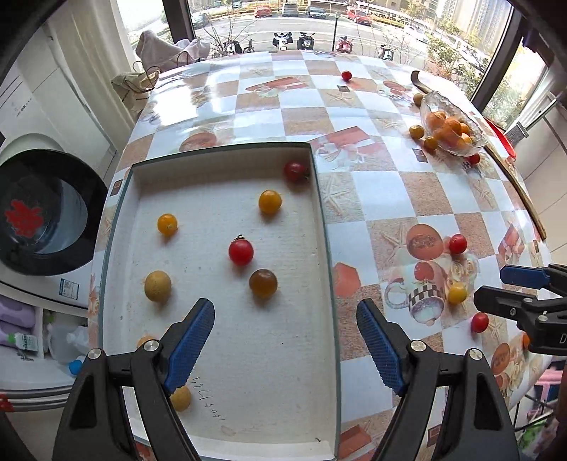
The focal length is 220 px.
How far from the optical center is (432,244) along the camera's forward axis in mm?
203

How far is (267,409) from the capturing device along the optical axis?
146 millimetres

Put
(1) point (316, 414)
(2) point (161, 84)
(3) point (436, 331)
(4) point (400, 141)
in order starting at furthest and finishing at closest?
(2) point (161, 84), (4) point (400, 141), (3) point (436, 331), (1) point (316, 414)

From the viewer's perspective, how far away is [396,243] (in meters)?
0.204

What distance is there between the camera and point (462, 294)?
164mm

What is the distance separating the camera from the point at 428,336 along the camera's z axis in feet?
0.554

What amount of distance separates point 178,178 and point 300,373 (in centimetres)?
24.2

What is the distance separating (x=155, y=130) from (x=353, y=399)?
435mm

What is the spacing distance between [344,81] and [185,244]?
386 millimetres

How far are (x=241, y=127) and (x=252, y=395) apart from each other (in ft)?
1.014

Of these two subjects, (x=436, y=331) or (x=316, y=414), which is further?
(x=436, y=331)

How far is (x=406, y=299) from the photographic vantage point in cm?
18.3

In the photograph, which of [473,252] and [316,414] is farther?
[473,252]

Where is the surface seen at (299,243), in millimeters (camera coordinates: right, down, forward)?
(12, 1, 201)

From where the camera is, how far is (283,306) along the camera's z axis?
0.180 m

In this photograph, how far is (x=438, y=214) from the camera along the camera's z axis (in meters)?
0.216

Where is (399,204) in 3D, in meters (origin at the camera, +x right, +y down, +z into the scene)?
(0.128, -0.043, 0.220)

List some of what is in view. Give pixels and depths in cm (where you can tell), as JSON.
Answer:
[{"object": "washing machine", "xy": [39, 213]}, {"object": "brown tomato", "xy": [263, 283], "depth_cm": 16.8}, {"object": "tan fruit", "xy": [181, 398], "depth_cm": 13.0}, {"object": "white-floored tray", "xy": [322, 248], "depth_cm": 17.7}, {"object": "red tomato", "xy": [241, 251], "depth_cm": 17.8}]
